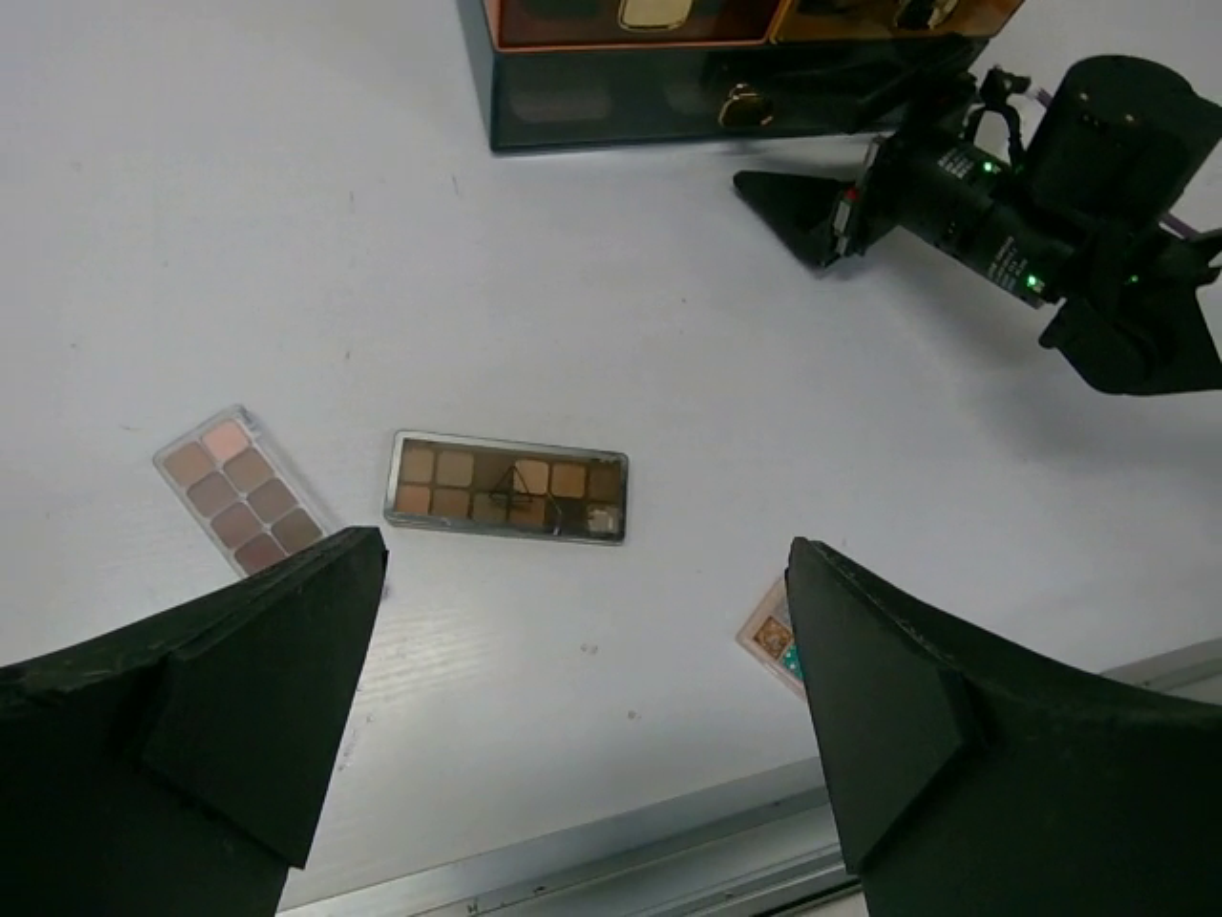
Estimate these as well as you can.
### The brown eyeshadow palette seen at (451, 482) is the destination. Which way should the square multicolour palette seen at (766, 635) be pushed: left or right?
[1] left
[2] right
1

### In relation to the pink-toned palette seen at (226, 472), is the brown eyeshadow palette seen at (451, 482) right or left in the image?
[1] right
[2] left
1

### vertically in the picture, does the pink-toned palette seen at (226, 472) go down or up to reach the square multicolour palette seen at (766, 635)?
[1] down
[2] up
1

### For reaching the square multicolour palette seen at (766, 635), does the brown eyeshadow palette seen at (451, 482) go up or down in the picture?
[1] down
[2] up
1

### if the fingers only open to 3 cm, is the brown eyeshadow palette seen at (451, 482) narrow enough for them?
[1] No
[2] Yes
1

